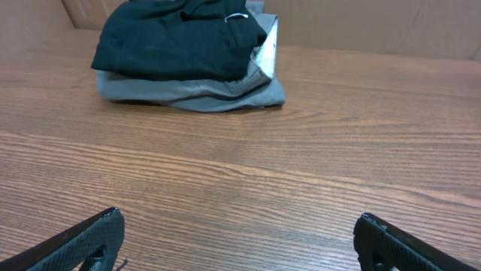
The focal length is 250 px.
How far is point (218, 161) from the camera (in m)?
0.28
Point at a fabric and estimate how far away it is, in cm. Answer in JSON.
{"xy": [169, 40], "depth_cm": 32.5}
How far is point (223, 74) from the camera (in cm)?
31.2
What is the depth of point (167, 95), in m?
0.33
